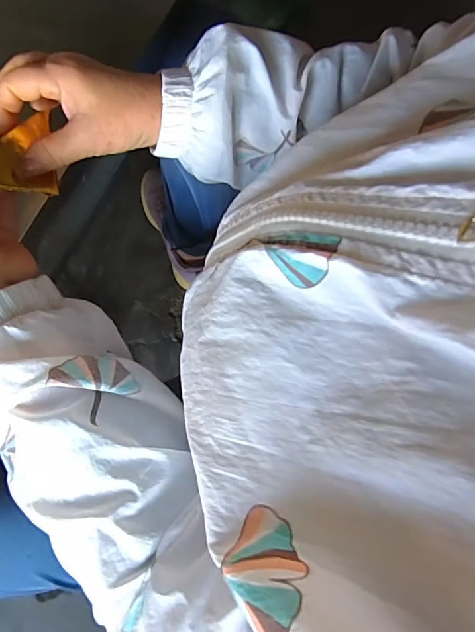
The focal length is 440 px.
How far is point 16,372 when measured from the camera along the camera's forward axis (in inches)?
8.31

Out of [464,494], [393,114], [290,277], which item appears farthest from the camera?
[393,114]

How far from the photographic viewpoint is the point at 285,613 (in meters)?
0.122

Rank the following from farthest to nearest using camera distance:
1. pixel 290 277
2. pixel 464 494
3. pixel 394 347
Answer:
pixel 290 277, pixel 394 347, pixel 464 494

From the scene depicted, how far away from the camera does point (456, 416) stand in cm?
12.8

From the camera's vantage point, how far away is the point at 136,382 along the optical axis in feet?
0.825

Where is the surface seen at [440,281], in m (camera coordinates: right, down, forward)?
(0.058, -0.013, 0.138)

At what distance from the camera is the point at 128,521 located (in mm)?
225

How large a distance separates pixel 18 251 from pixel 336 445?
8.86 inches

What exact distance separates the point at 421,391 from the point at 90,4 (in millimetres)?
449

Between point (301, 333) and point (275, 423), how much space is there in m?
0.032

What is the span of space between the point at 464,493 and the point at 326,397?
49mm

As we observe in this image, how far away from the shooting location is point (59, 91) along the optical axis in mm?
255

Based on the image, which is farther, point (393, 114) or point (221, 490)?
point (393, 114)

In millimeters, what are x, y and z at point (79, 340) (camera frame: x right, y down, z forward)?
(-95, 11, 251)

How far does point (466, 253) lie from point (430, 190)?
29 mm

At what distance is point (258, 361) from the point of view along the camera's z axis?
16.5cm

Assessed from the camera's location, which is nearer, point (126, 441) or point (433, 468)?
point (433, 468)

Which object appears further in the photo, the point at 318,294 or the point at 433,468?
the point at 318,294

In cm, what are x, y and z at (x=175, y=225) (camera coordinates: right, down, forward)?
(-10.6, -15.3, 67.9)

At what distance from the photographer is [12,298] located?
8.83 inches

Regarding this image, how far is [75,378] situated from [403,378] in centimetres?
15.7

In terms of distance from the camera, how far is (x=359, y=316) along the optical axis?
0.516ft
